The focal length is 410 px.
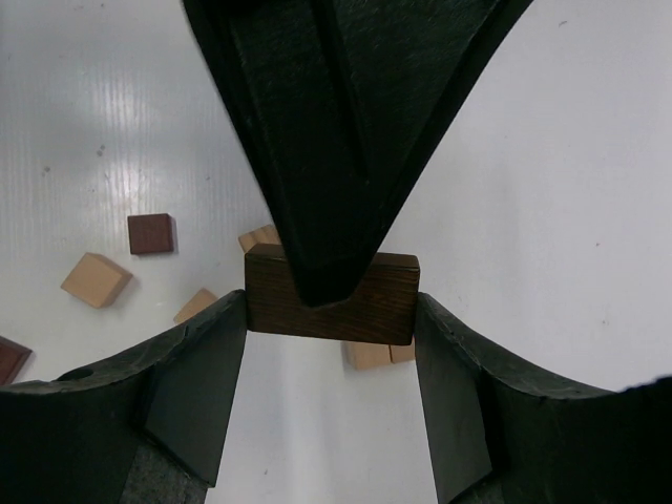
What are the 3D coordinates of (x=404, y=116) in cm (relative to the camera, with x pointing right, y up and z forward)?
(1.2, 2.7, 8.3)

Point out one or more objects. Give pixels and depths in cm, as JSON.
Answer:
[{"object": "dark brown wood block", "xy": [380, 306], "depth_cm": 14.0}]

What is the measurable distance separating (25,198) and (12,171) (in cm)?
2.3

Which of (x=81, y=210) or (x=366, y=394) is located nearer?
(x=81, y=210)

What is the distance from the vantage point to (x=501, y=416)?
6.3cm

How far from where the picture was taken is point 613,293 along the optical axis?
43.4 centimetres

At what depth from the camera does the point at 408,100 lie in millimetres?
82

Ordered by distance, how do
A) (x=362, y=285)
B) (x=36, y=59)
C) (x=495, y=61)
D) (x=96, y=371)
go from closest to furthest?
(x=96, y=371) → (x=362, y=285) → (x=36, y=59) → (x=495, y=61)

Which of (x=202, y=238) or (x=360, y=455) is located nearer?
(x=202, y=238)

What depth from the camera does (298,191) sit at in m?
0.090

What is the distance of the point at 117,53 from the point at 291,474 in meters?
0.375

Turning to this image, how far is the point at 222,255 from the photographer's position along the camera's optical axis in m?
0.341

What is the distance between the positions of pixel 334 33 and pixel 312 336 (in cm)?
10.0

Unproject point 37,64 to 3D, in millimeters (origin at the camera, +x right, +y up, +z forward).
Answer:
(-238, 143, 316)

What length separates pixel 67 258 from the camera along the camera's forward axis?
314 mm

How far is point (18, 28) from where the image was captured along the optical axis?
314 millimetres

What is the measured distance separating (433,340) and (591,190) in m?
0.410

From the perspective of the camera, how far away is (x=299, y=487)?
346 millimetres
